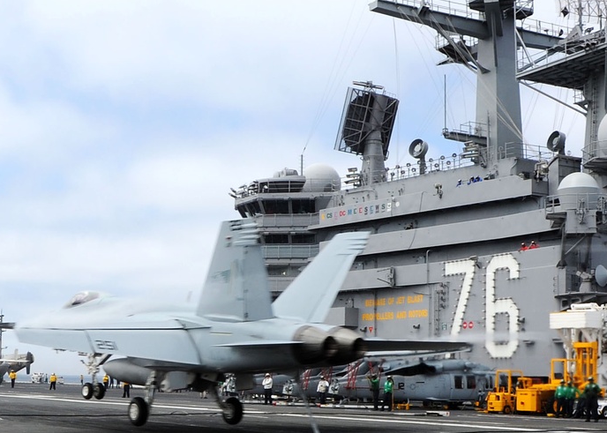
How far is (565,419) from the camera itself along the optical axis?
101 feet

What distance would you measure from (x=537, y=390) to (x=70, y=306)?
2010 centimetres

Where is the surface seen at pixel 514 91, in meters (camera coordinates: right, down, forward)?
(11.77, -6.98, 46.46)

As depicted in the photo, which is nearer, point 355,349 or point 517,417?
point 355,349

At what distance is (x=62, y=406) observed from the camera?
3327 centimetres

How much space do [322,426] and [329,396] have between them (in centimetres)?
1930

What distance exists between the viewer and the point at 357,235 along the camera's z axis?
1772 centimetres

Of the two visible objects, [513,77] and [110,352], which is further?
[513,77]

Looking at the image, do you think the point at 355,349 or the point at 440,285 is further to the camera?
the point at 440,285

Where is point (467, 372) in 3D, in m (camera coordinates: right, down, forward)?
(7.48, 7.14, 37.87)

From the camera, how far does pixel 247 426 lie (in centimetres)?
2243

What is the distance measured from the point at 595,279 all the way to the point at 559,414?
25.6ft

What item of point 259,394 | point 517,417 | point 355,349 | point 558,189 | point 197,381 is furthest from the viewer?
point 259,394

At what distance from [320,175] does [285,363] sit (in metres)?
42.7

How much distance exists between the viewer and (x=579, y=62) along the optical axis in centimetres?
4080

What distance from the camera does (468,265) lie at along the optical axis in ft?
139

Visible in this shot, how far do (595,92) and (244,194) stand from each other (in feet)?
88.8

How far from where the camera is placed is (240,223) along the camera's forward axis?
17.1 m

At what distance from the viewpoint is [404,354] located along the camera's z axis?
2157 centimetres

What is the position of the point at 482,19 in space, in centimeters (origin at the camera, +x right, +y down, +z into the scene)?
(1015, -1118, 4743)

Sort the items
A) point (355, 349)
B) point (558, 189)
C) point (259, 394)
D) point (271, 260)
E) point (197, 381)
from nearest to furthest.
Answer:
point (355, 349) < point (197, 381) < point (558, 189) < point (259, 394) < point (271, 260)

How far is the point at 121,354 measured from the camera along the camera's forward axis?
18.3m

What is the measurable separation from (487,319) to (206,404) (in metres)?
14.3
